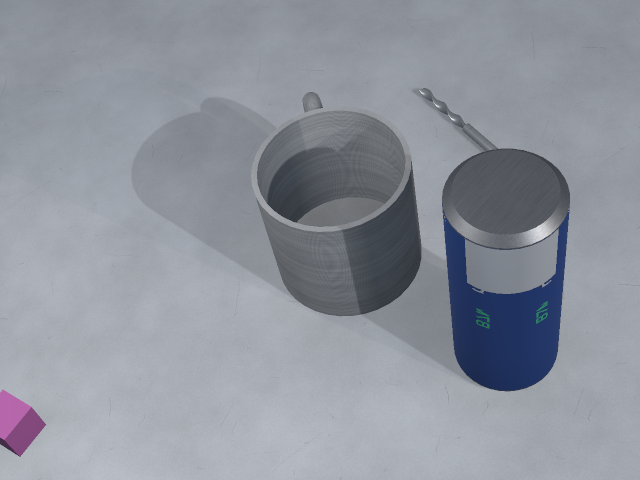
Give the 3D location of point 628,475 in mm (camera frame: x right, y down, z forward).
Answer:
(146, 112, 488)

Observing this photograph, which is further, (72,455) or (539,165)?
(72,455)

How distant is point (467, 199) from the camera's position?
1.406 ft

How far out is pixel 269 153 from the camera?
54.2 centimetres

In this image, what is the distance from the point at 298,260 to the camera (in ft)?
1.73

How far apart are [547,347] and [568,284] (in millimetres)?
68

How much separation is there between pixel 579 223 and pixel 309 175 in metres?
0.15

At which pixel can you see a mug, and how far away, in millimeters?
[336, 189], 598 millimeters

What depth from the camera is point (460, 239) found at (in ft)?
1.40

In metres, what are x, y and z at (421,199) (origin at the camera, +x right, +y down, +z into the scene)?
(0.059, -0.024, 0.601)

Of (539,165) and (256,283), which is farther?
(256,283)

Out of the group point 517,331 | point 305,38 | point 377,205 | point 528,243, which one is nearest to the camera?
point 528,243

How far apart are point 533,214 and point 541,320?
0.07 m

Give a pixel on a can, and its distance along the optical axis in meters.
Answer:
(506, 265), 0.426 meters

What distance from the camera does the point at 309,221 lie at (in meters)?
0.60

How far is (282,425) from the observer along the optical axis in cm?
52.9

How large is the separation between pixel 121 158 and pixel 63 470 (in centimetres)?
21.1

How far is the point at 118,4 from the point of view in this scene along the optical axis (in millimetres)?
744

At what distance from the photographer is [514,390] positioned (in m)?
0.52
